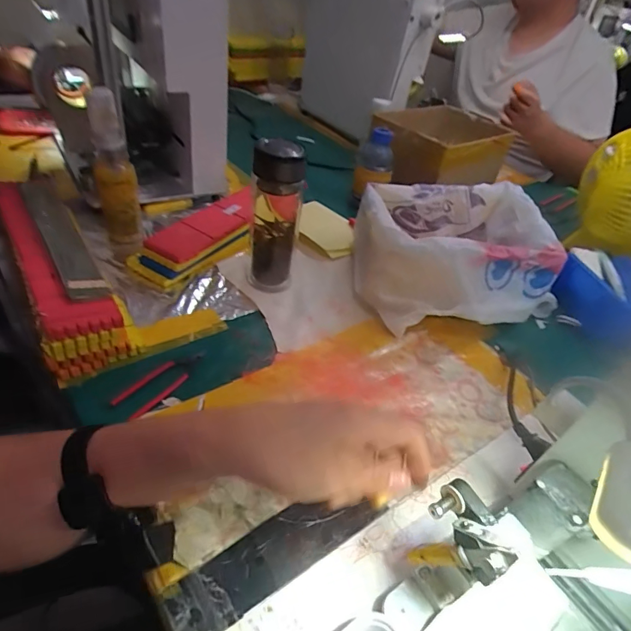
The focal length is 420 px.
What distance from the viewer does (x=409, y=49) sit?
1121mm

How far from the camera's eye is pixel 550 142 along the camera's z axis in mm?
1273

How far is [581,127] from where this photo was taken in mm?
1538

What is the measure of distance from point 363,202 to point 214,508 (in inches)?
19.79

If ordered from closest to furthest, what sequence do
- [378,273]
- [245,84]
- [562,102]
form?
1. [378,273]
2. [562,102]
3. [245,84]

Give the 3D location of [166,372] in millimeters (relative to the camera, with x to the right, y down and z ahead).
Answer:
(-176, 67, 497)

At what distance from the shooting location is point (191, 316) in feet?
1.93

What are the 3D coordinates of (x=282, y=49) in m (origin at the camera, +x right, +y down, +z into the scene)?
(-0.191, -1.530, 2.443)

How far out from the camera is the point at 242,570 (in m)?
0.35

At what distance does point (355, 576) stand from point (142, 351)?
1.149 ft

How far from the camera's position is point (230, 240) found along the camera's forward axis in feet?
2.35

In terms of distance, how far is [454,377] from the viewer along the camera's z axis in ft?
1.82

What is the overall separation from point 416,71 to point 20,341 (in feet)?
4.06

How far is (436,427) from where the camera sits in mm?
485

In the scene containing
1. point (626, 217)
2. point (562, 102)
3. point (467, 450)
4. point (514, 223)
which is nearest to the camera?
point (467, 450)

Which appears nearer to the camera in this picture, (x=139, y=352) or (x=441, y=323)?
(x=139, y=352)

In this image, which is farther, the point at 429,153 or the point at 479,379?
the point at 429,153

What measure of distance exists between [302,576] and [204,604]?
0.08m

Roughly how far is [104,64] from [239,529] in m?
1.45

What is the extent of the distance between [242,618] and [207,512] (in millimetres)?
89

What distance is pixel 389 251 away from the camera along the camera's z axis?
554 mm

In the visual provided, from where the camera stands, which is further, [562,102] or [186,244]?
[562,102]

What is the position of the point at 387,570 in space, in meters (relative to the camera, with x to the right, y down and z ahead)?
(0.061, 0.216, 0.357)
